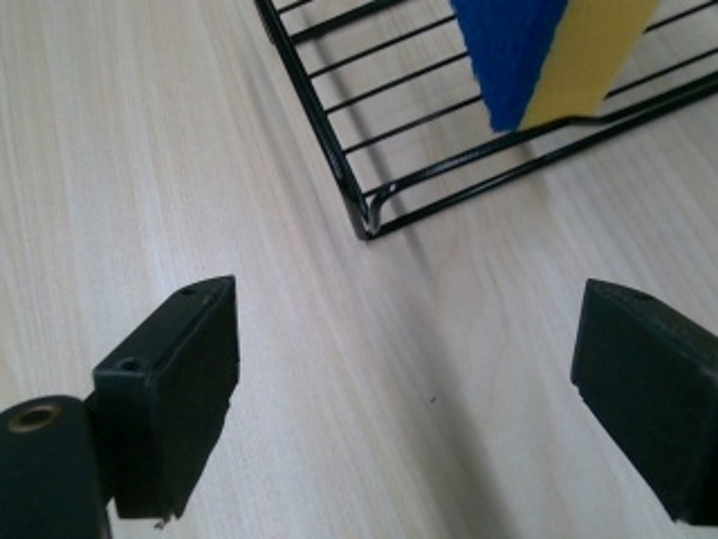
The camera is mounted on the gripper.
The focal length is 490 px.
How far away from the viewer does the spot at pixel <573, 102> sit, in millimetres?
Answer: 147
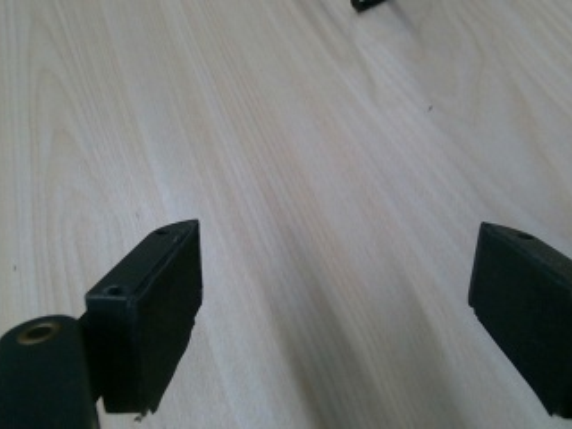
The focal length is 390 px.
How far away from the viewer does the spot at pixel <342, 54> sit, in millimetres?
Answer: 176
